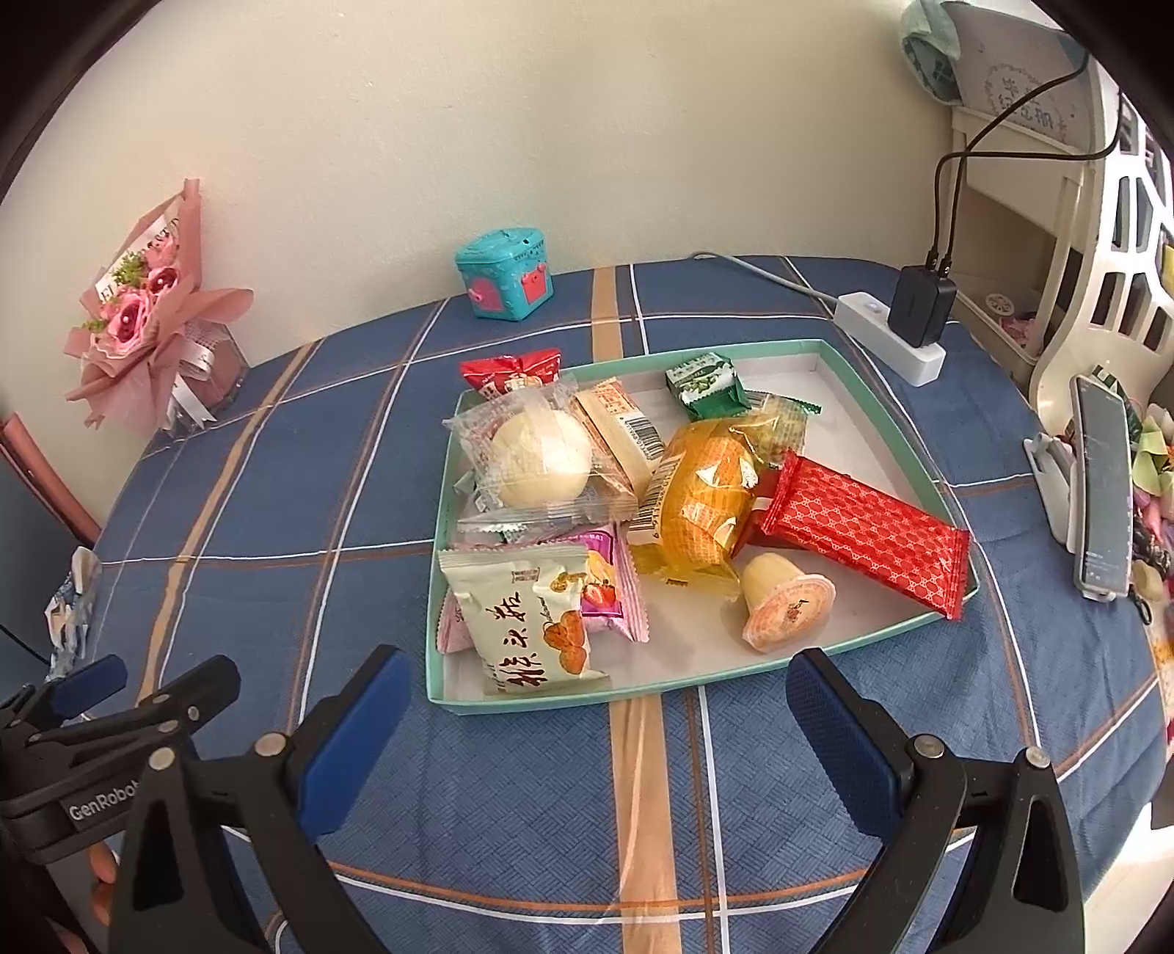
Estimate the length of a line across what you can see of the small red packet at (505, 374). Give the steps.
Physical size ≈ 6.6 cm
Edges: (467, 381), (560, 366)
Size in pixels = √((560 - 467)² + (381 - 366)²) = 94 px
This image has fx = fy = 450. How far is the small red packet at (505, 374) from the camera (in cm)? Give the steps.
Depth = focal length × physical size / size in pixels = 450 × 6.6 / 94 = 31.6 cm
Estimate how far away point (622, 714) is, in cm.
20.4
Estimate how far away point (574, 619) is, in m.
0.19
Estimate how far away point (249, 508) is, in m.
0.34
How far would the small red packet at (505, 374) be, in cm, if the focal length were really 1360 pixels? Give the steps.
Depth = focal length × physical size / size in pixels = 1360 × 6.6 / 94 = 95.5 cm
